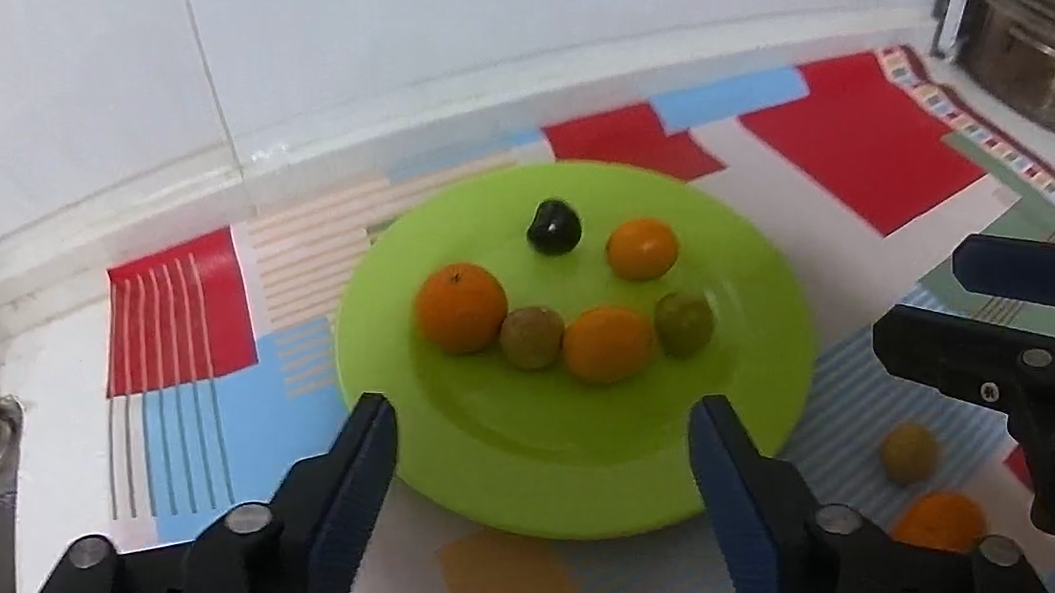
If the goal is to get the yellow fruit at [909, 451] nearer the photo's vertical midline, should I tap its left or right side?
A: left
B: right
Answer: B: right
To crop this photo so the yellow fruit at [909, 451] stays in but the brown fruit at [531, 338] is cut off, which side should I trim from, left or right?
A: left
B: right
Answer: A: left
